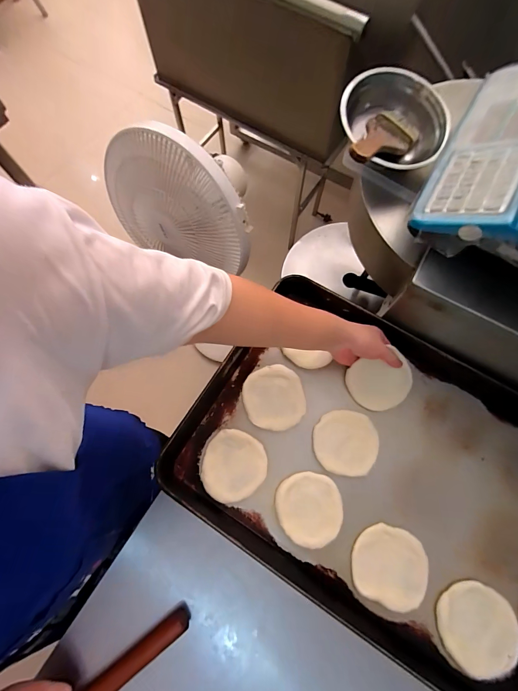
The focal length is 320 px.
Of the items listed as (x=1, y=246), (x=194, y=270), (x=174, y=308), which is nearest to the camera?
(x=1, y=246)

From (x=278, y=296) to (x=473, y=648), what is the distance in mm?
543

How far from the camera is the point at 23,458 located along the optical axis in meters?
0.207

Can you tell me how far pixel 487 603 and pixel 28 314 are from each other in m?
0.644

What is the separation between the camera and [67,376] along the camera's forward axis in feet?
0.754

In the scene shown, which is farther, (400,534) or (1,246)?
(400,534)

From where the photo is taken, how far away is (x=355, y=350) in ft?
1.585

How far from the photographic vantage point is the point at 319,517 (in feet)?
1.555

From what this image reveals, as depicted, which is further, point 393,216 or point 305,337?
point 393,216

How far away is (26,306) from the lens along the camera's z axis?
7.14 inches

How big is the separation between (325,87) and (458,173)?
2.439 ft

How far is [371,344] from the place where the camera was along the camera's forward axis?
469 millimetres

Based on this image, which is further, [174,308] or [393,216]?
[393,216]

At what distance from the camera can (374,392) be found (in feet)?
1.756

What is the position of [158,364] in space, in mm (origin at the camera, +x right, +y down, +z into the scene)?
(-362, 68, 1147)

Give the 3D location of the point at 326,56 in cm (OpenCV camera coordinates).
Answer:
(17.4, -74.5, 82.3)

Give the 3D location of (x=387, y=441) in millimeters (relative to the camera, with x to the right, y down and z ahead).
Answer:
(210, 157, 521)

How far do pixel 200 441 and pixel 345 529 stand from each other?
0.259 metres

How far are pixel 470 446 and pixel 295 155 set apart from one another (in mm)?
1003

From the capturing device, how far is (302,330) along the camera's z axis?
453 mm

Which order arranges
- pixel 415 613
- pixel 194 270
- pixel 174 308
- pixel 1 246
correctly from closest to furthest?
pixel 1 246 < pixel 174 308 < pixel 194 270 < pixel 415 613

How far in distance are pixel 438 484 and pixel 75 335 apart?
54.4 centimetres

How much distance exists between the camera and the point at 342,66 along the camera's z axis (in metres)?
0.793
